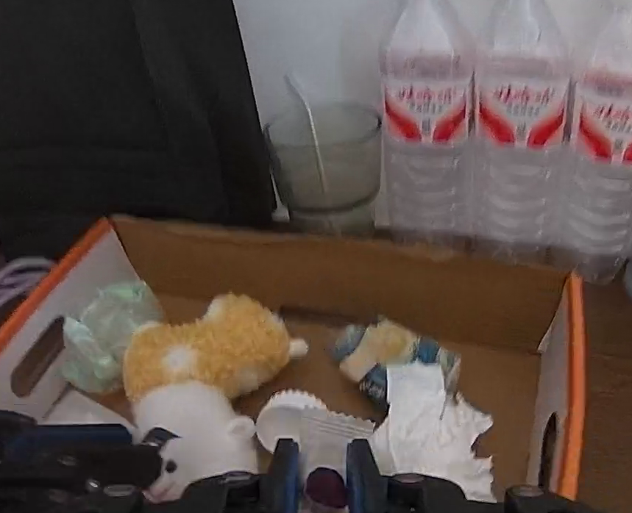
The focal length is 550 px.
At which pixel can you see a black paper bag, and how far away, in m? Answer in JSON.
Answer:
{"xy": [85, 51], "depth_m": 0.315}

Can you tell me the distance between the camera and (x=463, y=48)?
0.31 metres

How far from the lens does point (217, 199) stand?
0.40 m

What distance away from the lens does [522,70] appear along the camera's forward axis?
0.983ft

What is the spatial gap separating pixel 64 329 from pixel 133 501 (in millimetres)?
281

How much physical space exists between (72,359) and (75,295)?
53mm

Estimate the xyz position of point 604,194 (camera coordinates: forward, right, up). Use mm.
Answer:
(320, 187, 45)

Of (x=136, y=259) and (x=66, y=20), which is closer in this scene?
(x=66, y=20)

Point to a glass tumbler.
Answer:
(324, 165)

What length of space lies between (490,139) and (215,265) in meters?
0.20

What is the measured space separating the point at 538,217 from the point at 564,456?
0.636 ft

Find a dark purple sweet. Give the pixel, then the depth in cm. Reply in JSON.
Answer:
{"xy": [324, 486], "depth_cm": 11.7}

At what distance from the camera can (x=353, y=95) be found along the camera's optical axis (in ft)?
1.32

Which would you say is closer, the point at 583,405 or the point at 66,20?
the point at 583,405

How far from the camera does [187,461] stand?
250 mm

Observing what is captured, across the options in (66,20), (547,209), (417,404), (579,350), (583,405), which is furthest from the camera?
(547,209)

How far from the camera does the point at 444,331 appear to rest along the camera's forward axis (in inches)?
13.34

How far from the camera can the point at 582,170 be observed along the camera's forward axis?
31.9 cm

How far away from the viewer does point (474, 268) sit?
30.5cm

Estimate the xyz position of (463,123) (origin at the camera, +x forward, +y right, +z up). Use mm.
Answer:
(334, 93, 87)
